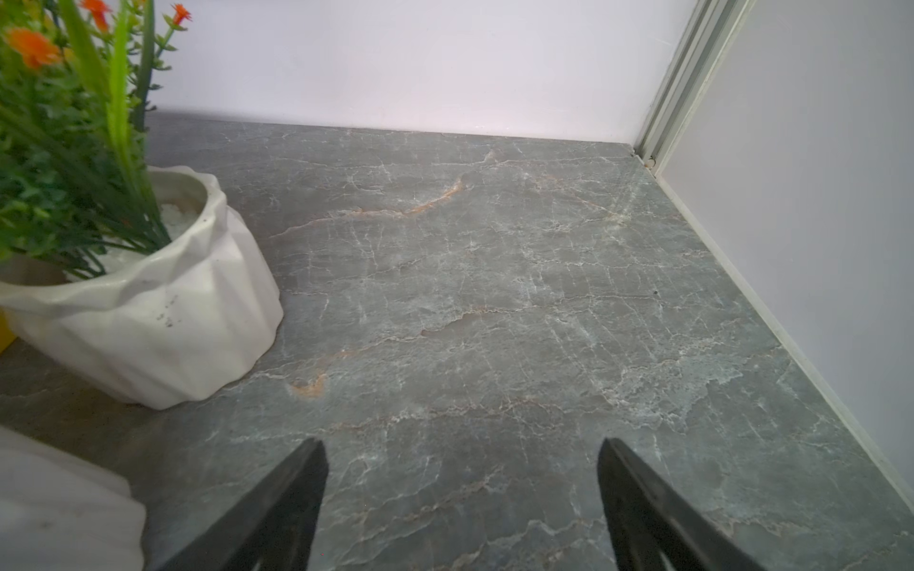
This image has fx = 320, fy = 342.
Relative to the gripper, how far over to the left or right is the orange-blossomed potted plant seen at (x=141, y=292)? Left 12.5 centimetres
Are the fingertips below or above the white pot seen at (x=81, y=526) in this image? Above
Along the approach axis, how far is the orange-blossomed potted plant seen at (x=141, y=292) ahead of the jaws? 4.5 centimetres
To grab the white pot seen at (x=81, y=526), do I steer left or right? Left
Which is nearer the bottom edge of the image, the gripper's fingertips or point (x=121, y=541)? Point (x=121, y=541)
